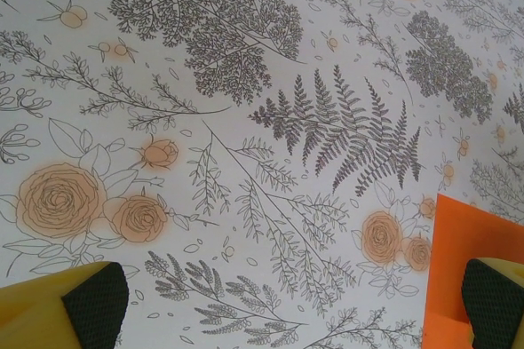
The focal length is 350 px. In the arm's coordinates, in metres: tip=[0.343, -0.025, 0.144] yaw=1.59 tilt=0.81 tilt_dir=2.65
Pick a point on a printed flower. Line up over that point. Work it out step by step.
Printed flower: pixel (62, 197)
Where the gripper would land: (194, 251)
Gap right in the picture: about -0.070 m
Gap up in the picture: about 0.030 m
Picture right, in the arm's axes = (cos(yaw), sin(yaw)) = (cos(1.59), sin(1.59)) = (-0.019, 1.000)
Picture up, in the arm's axes = (-sin(yaw), cos(yaw)) = (-1.000, -0.019)
Move = gap right * picture right + gap up * picture up = -0.070 * (-0.019, 1.000) + 0.030 * (-1.000, -0.019) = (-0.029, -0.071) m
Goal = tip + move = (0.343, -0.025) + (-0.029, -0.071) = (0.314, -0.096) m
Length of the move = sqrt((-0.029)^2 + (-0.071)^2) = 0.077 m
Lined up already (within 0.02 m)? 0.077 >= 0.02, so no
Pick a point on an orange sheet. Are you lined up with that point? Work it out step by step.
Orange sheet: pixel (468, 233)
Where the gripper would land: (194, 251)
Gap right in the picture: about 0.246 m
Gap up in the picture: about 0.006 m
Picture right, in the arm's axes = (cos(yaw), sin(yaw)) = (cos(1.59), sin(1.59)) = (-0.019, 1.000)
Picture up, in the arm's axes = (-sin(yaw), cos(yaw)) = (-1.000, -0.019)
Move = gap right * picture right + gap up * picture up = 0.246 * (-0.019, 1.000) + 0.006 * (-1.000, -0.019) = (-0.011, 0.246) m
Goal = tip + move = (0.343, -0.025) + (-0.011, 0.246) = (0.332, 0.221) m
Length of the move = sqrt((-0.011)^2 + 0.246^2) = 0.246 m
Lined up (within 0.02 m)? 0.246 >= 0.02, so no
